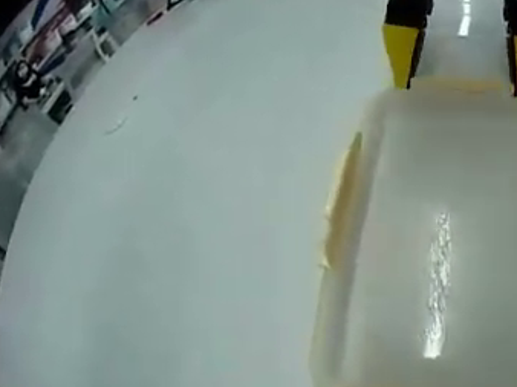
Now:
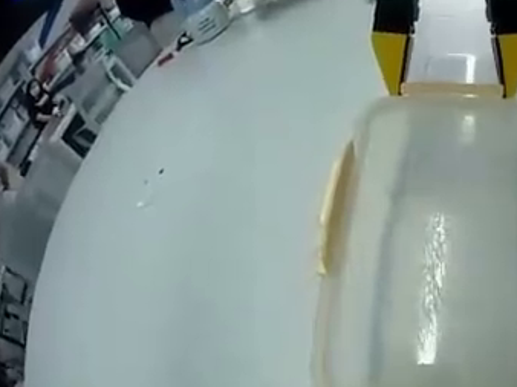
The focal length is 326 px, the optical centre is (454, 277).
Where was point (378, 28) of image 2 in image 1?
moved
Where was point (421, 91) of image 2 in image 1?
moved
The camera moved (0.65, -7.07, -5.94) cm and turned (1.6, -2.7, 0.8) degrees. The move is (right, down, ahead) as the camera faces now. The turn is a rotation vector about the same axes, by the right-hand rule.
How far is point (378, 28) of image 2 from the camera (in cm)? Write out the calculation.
In image 1: it moved, so can't triangulate
Estimated depth ≈ 14.5 cm
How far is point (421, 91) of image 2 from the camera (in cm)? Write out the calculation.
In image 1: it moved, so can't triangulate
Estimated depth ≈ 17.7 cm
